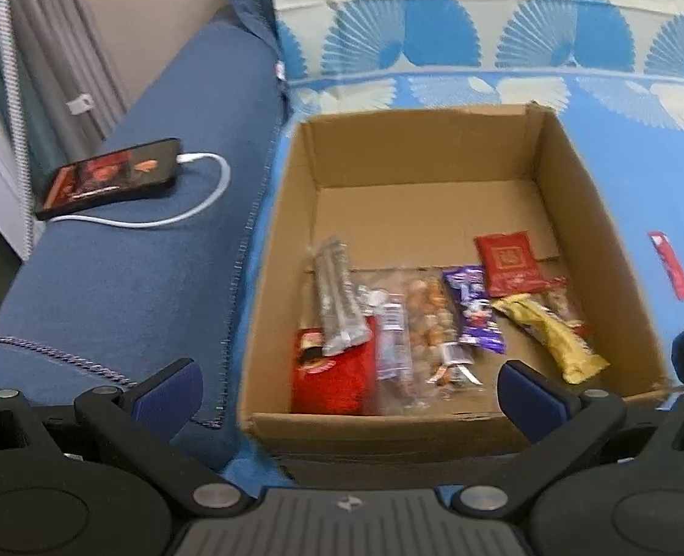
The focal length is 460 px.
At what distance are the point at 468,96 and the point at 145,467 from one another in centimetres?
72.8

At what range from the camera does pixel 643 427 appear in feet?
0.256

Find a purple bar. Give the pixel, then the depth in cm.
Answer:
(471, 311), 37.2 cm

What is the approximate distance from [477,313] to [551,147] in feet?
0.707

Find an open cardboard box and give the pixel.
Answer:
[573, 203]

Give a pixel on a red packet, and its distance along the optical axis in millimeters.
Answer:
[509,260], 424 millimeters

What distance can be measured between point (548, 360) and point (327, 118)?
32.9 centimetres

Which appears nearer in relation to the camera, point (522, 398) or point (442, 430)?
point (522, 398)

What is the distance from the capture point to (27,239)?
68.6cm

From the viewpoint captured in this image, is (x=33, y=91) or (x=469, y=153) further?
(x=33, y=91)

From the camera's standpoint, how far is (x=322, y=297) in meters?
0.407

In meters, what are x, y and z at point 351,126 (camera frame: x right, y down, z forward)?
(0.010, -0.164, 0.472)

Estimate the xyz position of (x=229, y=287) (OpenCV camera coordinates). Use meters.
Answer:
(-0.110, 0.010, 0.435)

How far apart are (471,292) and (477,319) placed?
4.0 centimetres

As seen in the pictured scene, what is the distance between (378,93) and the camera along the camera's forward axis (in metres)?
0.707

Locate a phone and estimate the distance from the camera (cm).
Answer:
[115,178], 38.5 cm

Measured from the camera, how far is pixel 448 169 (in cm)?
50.6

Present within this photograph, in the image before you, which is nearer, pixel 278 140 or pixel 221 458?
pixel 221 458

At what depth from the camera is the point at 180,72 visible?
565 millimetres

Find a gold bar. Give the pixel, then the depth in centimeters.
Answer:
(552, 337), 34.1 centimeters

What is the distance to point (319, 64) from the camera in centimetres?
69.2

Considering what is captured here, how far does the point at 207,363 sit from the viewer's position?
0.370 metres
